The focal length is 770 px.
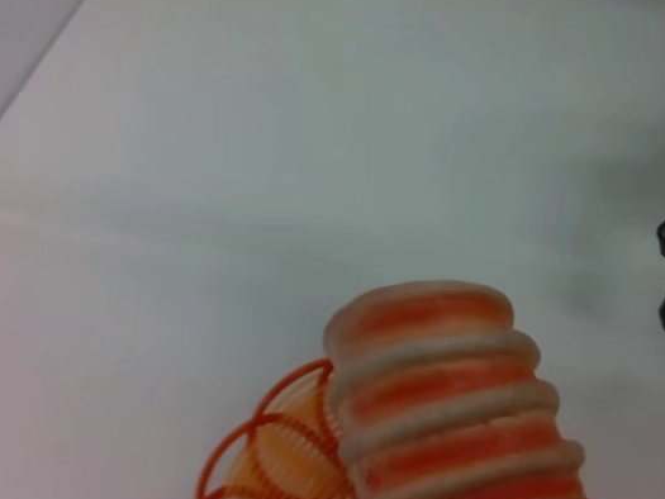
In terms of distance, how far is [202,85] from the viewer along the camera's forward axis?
463 mm

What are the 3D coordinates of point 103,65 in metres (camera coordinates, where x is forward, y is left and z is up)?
(0.486, 0.144, 0.116)

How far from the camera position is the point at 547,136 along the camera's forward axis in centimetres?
40.4

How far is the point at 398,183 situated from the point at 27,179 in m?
0.207

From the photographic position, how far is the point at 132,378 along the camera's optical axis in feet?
1.142

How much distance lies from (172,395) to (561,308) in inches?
6.89

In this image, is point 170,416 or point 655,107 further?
point 655,107

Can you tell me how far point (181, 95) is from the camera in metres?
0.460

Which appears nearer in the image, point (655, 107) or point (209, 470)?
point (209, 470)

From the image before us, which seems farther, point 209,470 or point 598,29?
point 598,29

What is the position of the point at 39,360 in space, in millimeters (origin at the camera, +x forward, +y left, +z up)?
(360, 135, -51)

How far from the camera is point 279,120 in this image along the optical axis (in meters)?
0.436

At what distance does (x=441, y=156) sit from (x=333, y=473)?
191 millimetres

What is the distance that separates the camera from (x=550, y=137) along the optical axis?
1.322 feet

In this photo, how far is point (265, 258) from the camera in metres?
0.379

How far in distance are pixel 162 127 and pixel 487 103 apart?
7.25 inches

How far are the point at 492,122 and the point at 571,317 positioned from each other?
0.414 ft

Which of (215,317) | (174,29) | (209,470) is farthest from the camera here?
(174,29)

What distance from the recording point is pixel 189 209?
405mm

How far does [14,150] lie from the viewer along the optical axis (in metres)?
0.448

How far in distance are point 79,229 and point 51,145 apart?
7.2 centimetres

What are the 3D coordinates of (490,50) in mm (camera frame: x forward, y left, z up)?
(450, -92, 117)

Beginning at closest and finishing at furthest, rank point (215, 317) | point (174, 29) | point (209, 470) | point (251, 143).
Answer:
1. point (209, 470)
2. point (215, 317)
3. point (251, 143)
4. point (174, 29)
